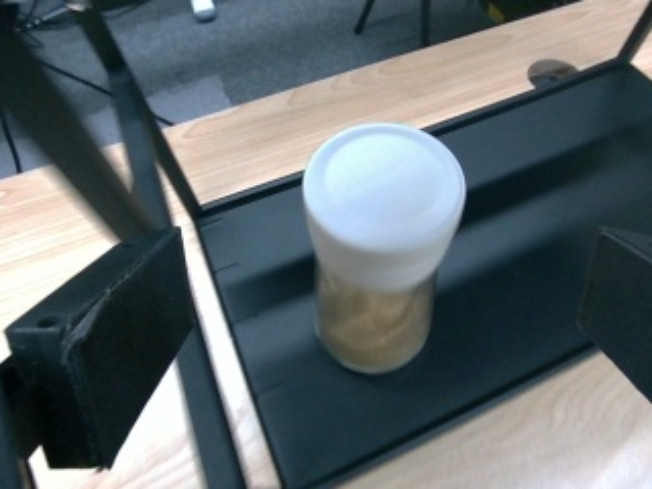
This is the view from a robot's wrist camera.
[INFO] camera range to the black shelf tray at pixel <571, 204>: 12.9 in.
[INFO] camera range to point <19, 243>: 12.5 in.
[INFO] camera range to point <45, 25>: 65.3 in.
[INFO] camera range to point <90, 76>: 64.5 in.
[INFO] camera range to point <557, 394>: 10.3 in.
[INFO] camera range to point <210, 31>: 69.7 in.
